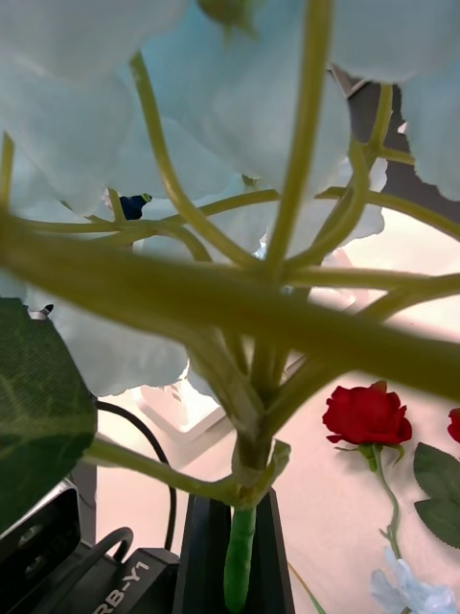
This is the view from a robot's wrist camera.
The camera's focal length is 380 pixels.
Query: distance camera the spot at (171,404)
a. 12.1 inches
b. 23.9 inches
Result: b
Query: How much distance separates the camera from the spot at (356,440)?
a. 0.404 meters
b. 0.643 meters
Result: a
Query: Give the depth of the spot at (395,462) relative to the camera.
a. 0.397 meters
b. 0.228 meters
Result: a
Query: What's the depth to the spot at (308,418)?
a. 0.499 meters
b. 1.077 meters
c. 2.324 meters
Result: a
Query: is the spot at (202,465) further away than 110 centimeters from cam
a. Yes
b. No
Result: b
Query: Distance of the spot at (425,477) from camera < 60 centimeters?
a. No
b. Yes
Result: b
